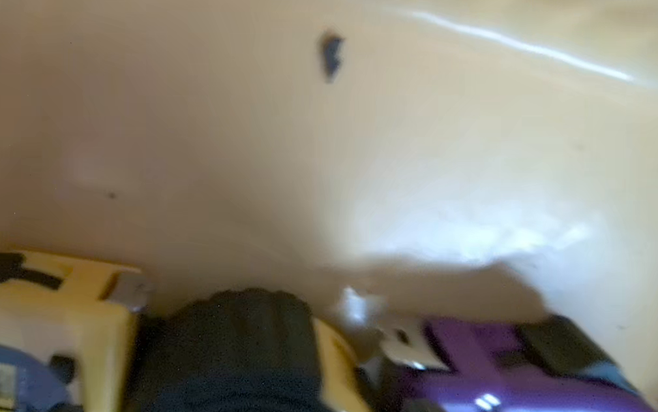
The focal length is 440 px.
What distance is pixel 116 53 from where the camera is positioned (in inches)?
3.57

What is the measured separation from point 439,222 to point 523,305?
0.033m

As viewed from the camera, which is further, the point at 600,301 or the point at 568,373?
the point at 600,301

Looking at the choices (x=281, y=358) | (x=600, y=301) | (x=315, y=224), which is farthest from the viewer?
(x=600, y=301)

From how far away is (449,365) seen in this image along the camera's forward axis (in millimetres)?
109

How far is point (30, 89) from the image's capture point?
89mm

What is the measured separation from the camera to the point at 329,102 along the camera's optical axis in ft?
0.340

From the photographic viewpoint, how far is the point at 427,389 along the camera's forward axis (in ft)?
0.336

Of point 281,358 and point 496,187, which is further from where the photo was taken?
point 496,187

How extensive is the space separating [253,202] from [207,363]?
0.122 ft

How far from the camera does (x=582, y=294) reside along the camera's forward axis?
0.133m

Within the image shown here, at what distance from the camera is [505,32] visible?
106mm

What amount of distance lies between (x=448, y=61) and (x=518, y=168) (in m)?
0.031

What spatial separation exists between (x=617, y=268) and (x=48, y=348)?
5.52 inches

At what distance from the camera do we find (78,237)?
103 millimetres

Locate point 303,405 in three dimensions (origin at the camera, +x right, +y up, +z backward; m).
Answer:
(-0.006, -0.037, -0.090)

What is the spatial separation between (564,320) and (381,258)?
48 millimetres

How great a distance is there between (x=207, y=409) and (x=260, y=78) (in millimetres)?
68

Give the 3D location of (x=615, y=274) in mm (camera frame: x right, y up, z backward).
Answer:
(71, -16, -132)

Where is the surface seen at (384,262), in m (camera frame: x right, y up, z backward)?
(0.013, -0.014, -0.120)

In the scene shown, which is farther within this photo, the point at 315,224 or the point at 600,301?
the point at 600,301

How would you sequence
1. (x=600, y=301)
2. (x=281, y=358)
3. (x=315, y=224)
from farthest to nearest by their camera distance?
(x=600, y=301) > (x=315, y=224) > (x=281, y=358)

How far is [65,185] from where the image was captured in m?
0.098
